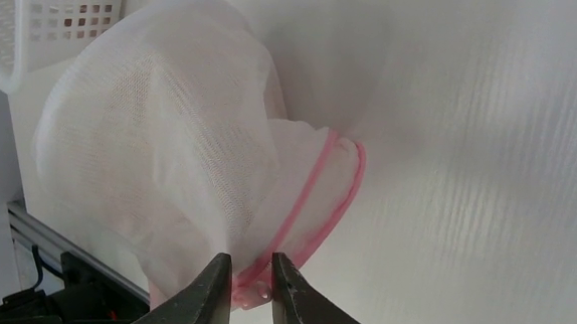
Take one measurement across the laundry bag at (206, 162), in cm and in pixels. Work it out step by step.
Real size ≈ 13.0 cm
Edges: (86, 47), (306, 258)
Size in the image = √((306 - 86)² + (258 - 47)²) = 305 px
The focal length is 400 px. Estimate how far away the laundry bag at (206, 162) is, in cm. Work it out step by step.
Depth = focal length × real size / size in the image = 400 × 13.0 / 305 = 17.0 cm
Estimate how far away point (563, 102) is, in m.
0.176
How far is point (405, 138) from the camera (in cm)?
22.5
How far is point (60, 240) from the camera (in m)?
0.577
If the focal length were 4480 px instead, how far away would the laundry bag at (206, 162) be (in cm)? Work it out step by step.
Depth = focal length × real size / size in the image = 4480 × 13.0 / 305 = 191.0 cm
